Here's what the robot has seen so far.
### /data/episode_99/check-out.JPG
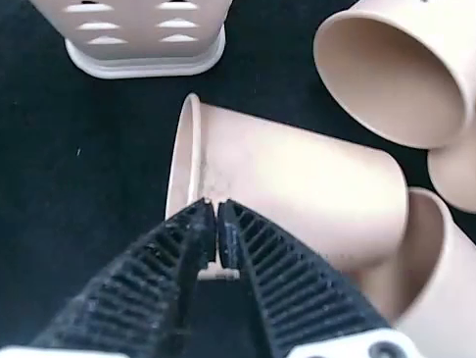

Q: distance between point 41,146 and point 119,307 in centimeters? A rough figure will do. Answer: About 14 centimeters.
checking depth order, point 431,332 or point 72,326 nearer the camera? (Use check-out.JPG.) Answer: Point 72,326.
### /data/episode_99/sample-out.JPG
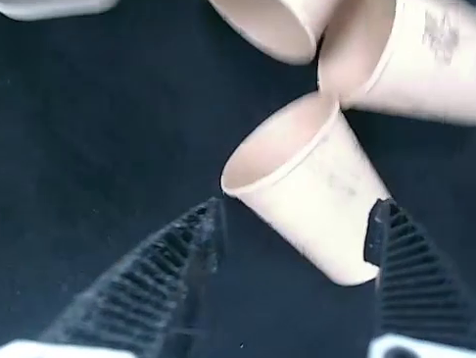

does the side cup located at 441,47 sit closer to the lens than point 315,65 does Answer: Yes.
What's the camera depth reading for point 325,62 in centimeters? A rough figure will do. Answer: About 26 centimeters.
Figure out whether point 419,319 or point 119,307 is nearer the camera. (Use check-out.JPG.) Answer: Point 119,307.
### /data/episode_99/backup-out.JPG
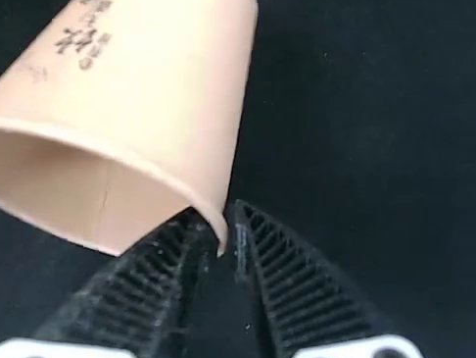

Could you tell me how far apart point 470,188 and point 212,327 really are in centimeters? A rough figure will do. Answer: About 17 centimeters.
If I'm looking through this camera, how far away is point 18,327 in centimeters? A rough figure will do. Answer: About 23 centimeters.
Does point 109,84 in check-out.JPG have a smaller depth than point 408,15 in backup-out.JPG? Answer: Yes.
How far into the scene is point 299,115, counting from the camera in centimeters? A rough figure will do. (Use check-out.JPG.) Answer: About 22 centimeters.
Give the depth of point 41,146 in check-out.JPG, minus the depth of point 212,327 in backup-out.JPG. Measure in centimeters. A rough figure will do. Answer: -5 centimeters.
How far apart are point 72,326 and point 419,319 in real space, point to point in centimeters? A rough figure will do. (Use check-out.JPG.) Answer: About 12 centimeters.
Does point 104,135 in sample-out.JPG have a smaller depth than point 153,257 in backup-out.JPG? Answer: No.
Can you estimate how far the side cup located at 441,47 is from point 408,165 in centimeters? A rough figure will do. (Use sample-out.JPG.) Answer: About 9 centimeters.
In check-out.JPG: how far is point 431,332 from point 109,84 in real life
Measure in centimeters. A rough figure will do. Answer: About 17 centimeters.
